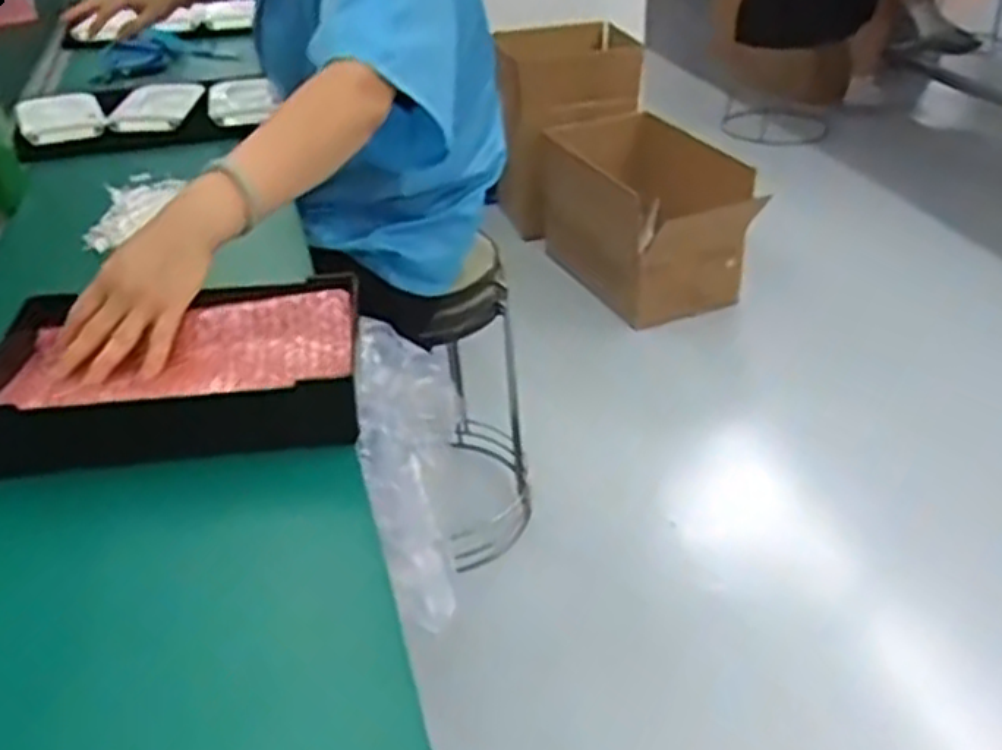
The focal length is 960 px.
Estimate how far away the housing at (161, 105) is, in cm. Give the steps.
Edge pixels: (107, 125), (205, 88)
Real size ≈ 13.7 cm
Size in the image = sqrt((205 - 107)^2 + (125 - 88)^2) = 105 px
Depth = focal length * real size / size in the image = 960 * 13.7 / 105 = 125.3 cm
